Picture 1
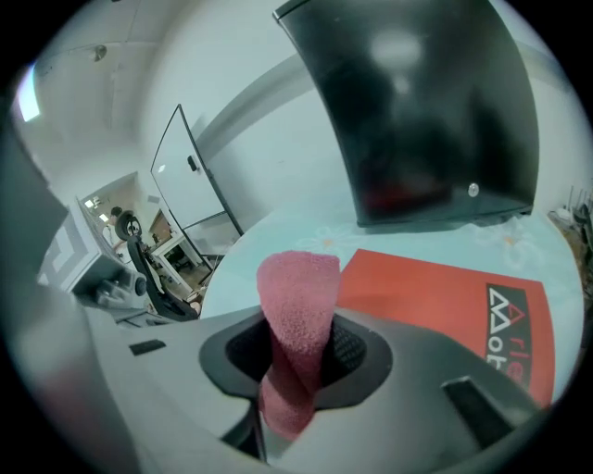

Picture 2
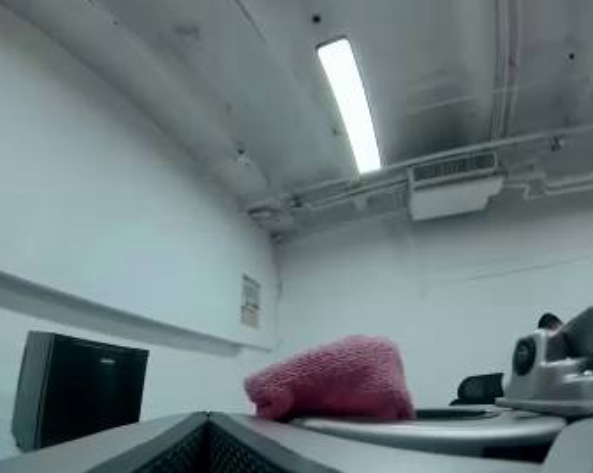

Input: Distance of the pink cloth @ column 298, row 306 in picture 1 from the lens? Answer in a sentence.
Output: The pink cloth @ column 298, row 306 in picture 1 appears at a camera distance of 6.8 cm.
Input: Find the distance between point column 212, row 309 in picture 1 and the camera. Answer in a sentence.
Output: The distance between the lens and point column 212, row 309 in picture 1 is 23.9 cm.
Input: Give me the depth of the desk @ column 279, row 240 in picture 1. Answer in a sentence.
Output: From where the picture was taken, the desk @ column 279, row 240 in picture 1 is about 39.5 cm away.
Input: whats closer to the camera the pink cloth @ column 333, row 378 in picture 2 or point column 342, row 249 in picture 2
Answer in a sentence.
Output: In the depth comparison of the pink cloth @ column 333, row 378 in picture 2 and point column 342, row 249 in picture 2, the closer one is the pink cloth @ column 333, row 378 in picture 2.
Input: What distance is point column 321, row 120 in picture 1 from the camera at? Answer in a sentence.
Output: Point column 321, row 120 in picture 1 sits 63.4 cm from the camera.
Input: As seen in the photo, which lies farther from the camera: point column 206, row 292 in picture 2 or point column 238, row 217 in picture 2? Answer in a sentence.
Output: Measured from the camera, the farther of point column 206, row 292 in picture 2 and point column 238, row 217 in picture 2 is point column 238, row 217 in picture 2.
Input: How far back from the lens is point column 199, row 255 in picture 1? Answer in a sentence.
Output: The distance from the camera to point column 199, row 255 in picture 1 is 166.7 cm.
